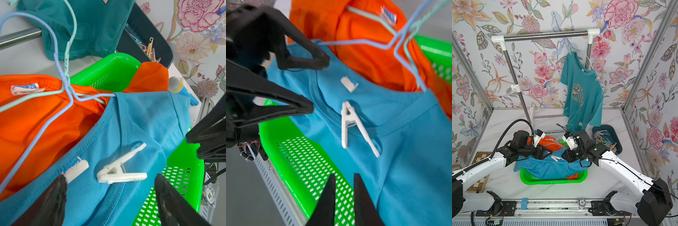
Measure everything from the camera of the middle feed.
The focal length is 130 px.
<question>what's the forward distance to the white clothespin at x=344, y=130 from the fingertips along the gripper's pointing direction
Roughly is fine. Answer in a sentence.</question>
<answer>Counting only the direction the gripper points, the white clothespin at x=344, y=130 is ahead of the jaw tips by 3 inches.</answer>
